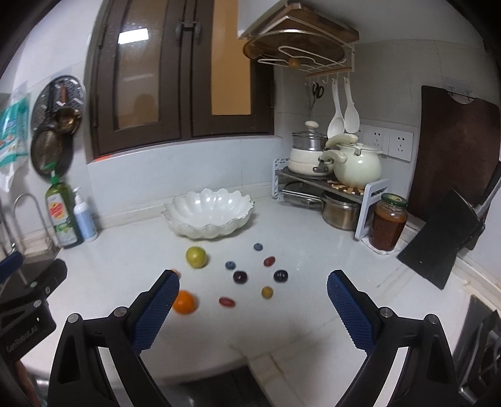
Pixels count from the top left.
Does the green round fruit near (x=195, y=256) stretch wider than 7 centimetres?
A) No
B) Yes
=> A)
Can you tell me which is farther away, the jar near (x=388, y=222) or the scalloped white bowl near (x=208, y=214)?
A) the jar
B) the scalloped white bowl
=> B)
